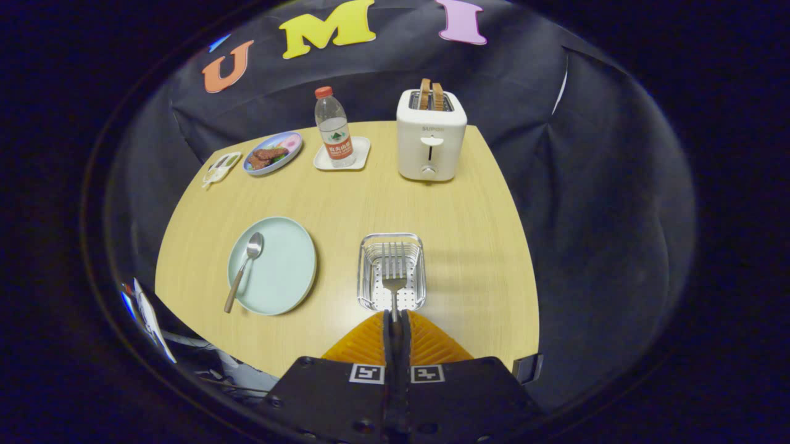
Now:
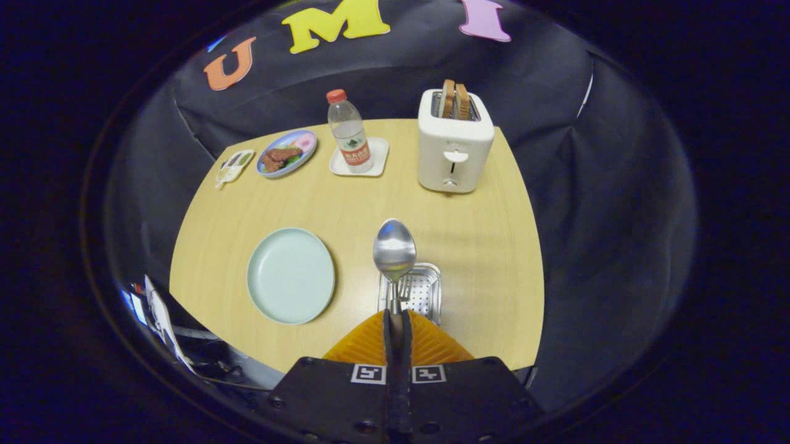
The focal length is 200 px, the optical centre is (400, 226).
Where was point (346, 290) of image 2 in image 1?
[327, 280]
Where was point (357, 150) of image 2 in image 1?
[340, 143]
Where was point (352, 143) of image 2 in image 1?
[335, 136]
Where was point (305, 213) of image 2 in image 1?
[288, 206]
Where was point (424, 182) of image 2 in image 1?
[404, 172]
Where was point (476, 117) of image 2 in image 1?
[451, 109]
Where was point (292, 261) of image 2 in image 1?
[273, 251]
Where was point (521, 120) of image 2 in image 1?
[497, 120]
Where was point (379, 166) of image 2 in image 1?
[361, 161]
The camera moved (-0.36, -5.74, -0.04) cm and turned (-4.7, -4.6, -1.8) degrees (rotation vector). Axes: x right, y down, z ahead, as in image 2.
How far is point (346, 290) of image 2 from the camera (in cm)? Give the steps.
Match in image 1: (327, 280)
Lens distortion: too large to triangulate
Estimated depth ≈ 31.8 cm
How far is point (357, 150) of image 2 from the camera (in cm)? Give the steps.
Match in image 1: (340, 143)
Lens distortion: too large to triangulate
Estimated depth ≈ 35.9 cm
